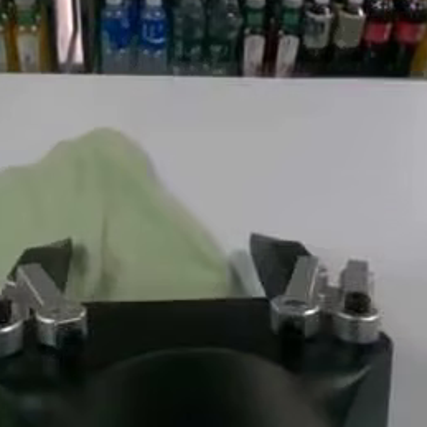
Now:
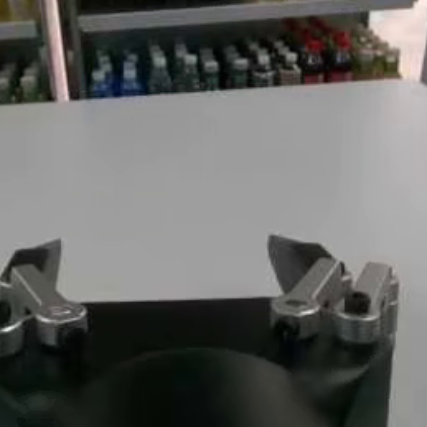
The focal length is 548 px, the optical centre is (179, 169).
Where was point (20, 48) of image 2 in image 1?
out of view
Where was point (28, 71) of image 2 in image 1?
out of view
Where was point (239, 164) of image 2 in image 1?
out of view
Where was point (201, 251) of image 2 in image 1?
out of view
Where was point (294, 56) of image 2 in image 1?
out of view
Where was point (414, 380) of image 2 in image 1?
out of view
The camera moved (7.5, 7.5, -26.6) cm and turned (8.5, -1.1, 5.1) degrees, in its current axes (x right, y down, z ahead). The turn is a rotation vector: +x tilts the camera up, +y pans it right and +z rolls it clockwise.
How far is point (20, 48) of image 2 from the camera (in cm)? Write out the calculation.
In image 1: out of view, so can't triangulate
Depth by eye ≈ 160.3 cm
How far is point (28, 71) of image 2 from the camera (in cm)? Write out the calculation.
In image 1: out of view, so can't triangulate
Depth by eye ≈ 147.0 cm
